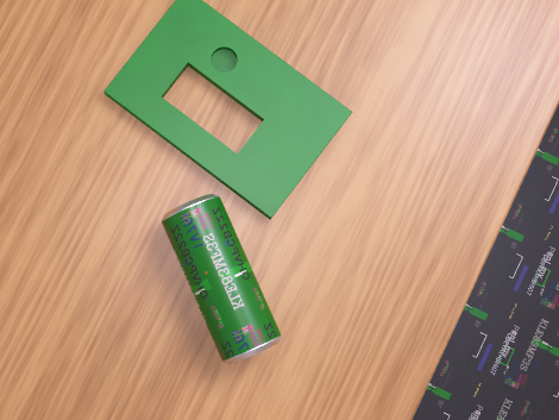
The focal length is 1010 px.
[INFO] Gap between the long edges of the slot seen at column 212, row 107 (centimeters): 3.8
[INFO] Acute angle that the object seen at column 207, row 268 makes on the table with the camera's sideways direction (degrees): 66
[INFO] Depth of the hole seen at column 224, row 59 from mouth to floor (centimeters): 0.8
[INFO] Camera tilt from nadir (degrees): 8
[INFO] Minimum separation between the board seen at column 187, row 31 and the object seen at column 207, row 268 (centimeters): 1.6
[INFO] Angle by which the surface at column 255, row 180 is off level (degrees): 0
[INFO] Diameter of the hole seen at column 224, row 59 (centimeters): 2.3
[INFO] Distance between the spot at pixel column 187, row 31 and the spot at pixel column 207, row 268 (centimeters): 21.1
